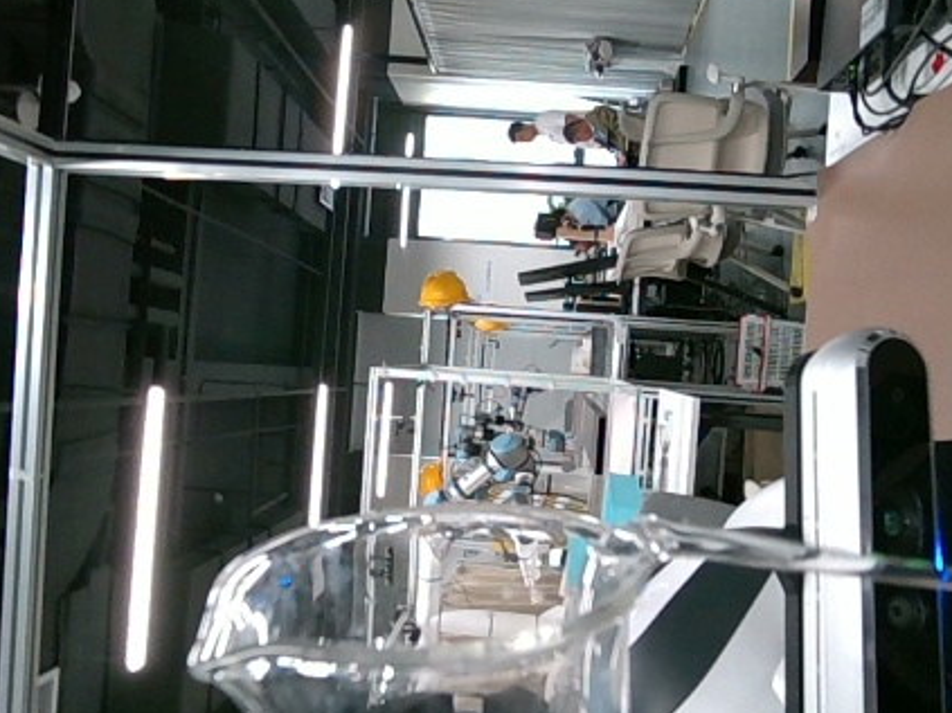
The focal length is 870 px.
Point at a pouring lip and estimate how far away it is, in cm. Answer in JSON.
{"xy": [340, 657], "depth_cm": 10.1}
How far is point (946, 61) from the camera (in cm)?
89.2
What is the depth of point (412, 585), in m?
0.143
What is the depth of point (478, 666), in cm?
10.4
